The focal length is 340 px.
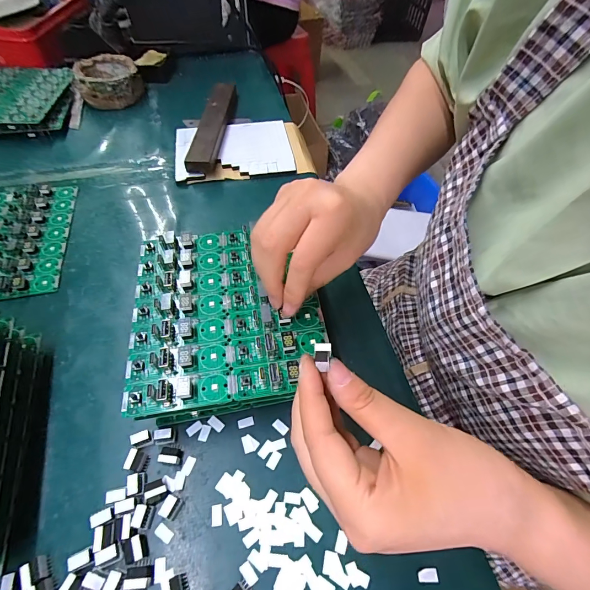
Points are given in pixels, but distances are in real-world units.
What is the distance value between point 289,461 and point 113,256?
252 mm

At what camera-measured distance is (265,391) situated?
22.2 centimetres

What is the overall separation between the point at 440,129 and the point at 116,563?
1.331ft

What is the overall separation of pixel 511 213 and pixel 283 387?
0.169m

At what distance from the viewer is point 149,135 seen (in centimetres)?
45.9

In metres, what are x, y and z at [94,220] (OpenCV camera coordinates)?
(-0.213, -0.079, 0.364)

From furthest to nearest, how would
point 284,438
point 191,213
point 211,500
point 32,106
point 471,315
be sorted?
point 32,106
point 191,213
point 284,438
point 211,500
point 471,315

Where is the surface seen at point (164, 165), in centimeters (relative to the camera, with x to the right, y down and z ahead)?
(-16.1, -16.0, 42.2)

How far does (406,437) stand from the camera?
0.156 m

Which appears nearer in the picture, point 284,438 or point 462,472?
point 462,472

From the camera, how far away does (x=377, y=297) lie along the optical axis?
1.364ft

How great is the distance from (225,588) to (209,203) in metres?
0.335

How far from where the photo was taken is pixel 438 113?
0.316 metres

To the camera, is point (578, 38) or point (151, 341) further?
point (151, 341)

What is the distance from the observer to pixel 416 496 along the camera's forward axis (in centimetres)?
14.3

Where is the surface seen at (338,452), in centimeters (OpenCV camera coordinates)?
(1.9, 7.0, 15.2)

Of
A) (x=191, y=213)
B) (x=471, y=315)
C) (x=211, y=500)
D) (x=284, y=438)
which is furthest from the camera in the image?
(x=191, y=213)

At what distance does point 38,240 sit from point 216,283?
0.696 feet

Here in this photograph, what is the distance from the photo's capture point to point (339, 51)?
2.307m

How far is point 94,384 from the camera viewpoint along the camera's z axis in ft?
0.864

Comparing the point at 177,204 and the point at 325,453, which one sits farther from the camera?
the point at 177,204

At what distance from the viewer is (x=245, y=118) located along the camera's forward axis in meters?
0.483

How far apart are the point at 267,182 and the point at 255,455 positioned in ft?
0.952
